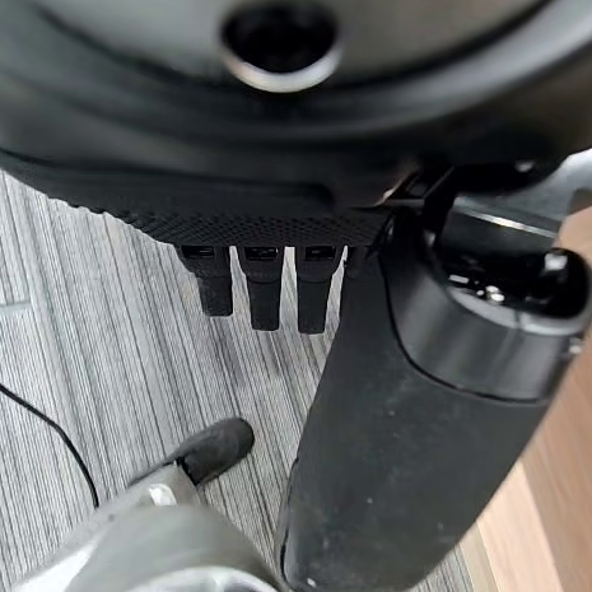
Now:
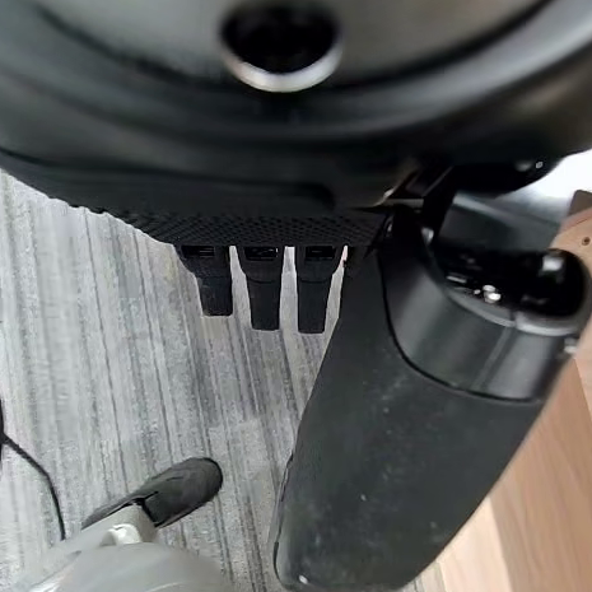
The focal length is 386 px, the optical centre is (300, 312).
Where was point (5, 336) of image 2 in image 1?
[34, 315]
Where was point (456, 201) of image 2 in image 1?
on the gripper
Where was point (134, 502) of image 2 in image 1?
[174, 461]
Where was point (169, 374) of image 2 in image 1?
[193, 341]
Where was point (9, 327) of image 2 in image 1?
[37, 306]
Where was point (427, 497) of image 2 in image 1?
on the gripper
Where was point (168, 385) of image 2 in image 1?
[193, 350]
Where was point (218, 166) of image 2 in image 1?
on the gripper
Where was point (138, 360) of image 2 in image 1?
[162, 329]
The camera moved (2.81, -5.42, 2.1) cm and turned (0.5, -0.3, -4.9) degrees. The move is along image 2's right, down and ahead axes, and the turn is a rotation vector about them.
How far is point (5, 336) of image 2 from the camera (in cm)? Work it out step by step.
In image 1: (34, 315)
Lens distortion: small
Without the rotation = (34, 315) rotated by (-0.5, 0.3, 4.9) degrees = (38, 296)
Disparity in y = 296 - 336 = -40 px
Pixels from centre = 296 - 312 = -16 px
Depth = (focal length × move down - pixels from centre × move ahead) / disparity = (386 × (-5.42) - (-16) × 2.1) / (-40) = (-2092.12 - (-33.6)) / (-40) = -2058.52 / (-40) = 51.5 cm
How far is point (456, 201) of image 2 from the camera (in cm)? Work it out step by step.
In image 1: it moves with the camera, so can't triangulate
Depth ≈ 5.9 cm
